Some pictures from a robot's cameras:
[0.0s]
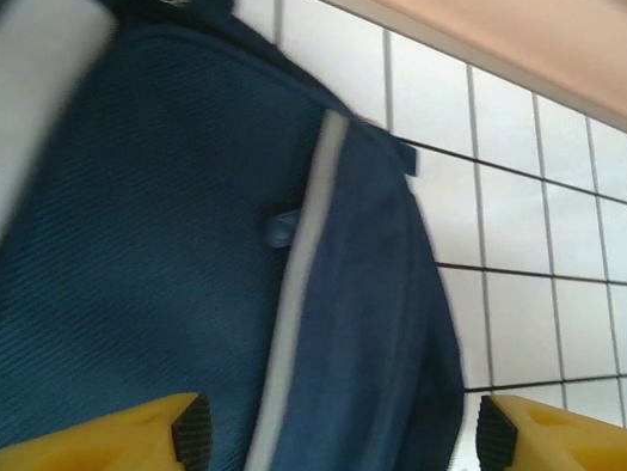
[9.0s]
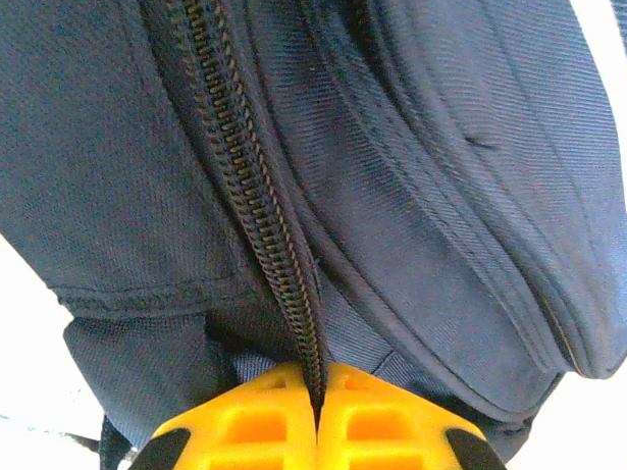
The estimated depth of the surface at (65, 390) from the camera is 4.5 in.
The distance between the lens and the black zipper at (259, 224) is 3.1 in.
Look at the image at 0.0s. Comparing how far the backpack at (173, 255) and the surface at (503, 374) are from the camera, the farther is the surface at (503, 374).
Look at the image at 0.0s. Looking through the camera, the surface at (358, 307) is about 9.2 in away.
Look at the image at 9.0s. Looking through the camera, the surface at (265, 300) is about 3.3 in away.
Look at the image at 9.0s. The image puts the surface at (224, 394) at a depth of 2.9 in.
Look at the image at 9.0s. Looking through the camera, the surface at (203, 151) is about 3.0 in away.
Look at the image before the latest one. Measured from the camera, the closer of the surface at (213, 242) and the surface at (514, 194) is the surface at (213, 242).
